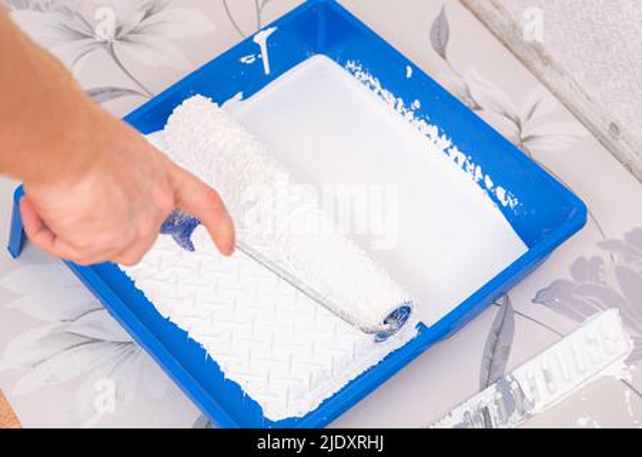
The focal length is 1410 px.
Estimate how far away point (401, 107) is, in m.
1.149
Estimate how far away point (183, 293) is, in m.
1.053
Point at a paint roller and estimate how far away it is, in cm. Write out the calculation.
Pixel: (281, 222)
Endpoints: (170, 116), (395, 330)
Span in the image = √((395 − 170)² + (330 − 116)²) = 311 px
Actual span ≈ 23.0 cm
Depth = focal length × actual span / span in the image = 1410 × 23.0 / 311 = 104.3 cm
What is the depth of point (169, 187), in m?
0.863
